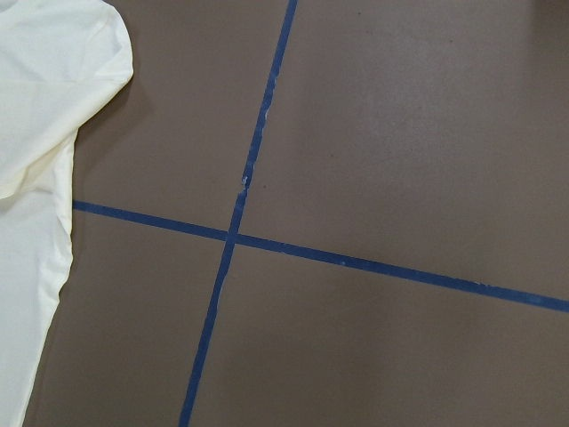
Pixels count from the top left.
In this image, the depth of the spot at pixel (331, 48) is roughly 17.3 inches.
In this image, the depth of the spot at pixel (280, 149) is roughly 16.6 inches.
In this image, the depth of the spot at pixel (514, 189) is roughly 15.0 inches.
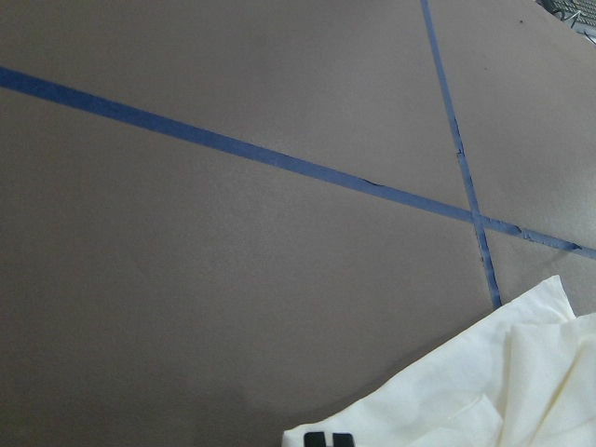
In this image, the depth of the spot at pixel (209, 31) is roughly 10.1 inches.
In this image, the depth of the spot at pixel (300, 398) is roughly 7.6 inches.
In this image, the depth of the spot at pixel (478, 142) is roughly 14.3 inches.
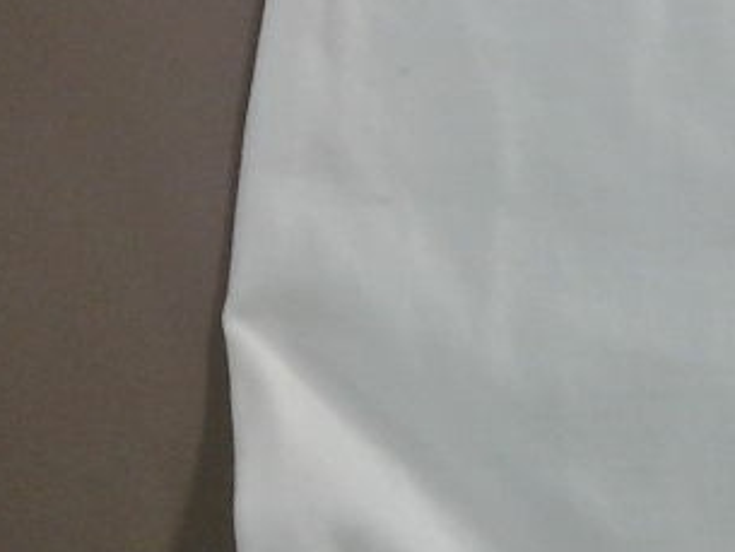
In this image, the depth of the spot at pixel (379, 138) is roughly 7.3 inches.
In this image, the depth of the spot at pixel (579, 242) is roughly 7.4 inches.
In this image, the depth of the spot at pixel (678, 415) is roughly 7.3 inches.
